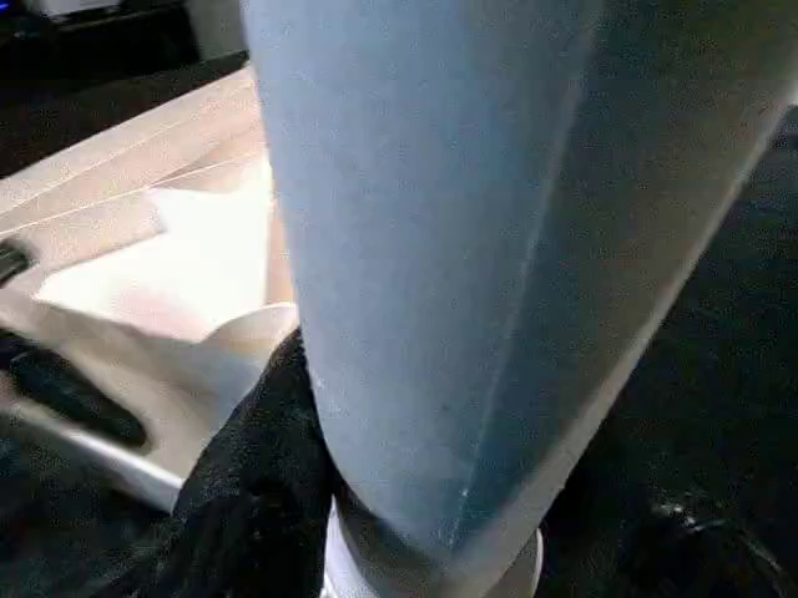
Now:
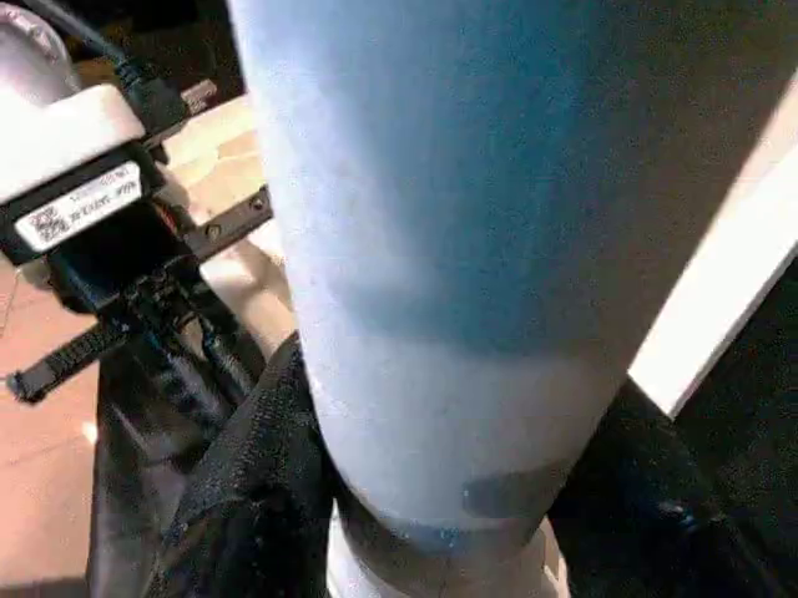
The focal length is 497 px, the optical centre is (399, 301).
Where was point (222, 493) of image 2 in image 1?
on the gripper
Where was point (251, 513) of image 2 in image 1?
on the gripper
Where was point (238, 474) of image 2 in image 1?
on the gripper
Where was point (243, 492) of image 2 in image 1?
on the gripper
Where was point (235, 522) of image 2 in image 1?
on the gripper
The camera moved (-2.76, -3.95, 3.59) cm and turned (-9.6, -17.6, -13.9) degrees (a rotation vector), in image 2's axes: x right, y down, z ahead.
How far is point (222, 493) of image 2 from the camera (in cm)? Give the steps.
In image 1: it moves with the camera, so can't triangulate
Depth by eye ≈ 6.5 cm
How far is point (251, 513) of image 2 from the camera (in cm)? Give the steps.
In image 1: it moves with the camera, so can't triangulate
Depth by eye ≈ 6.3 cm
